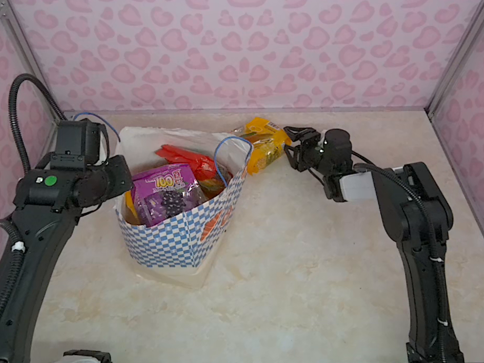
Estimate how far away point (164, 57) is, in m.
1.113
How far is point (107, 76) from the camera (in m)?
1.153
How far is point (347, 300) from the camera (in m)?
0.868
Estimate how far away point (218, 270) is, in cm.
90.7
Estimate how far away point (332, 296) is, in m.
0.873
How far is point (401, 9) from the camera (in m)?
1.014
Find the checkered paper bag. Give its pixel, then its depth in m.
(187, 248), 0.751 m
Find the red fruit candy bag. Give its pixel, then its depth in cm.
(205, 168), 86.2 cm
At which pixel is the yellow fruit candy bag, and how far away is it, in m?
(131, 213), 0.823 m
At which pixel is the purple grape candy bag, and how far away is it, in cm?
(161, 194), 77.9 cm
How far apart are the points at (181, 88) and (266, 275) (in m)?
0.597
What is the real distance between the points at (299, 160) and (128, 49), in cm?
55.8
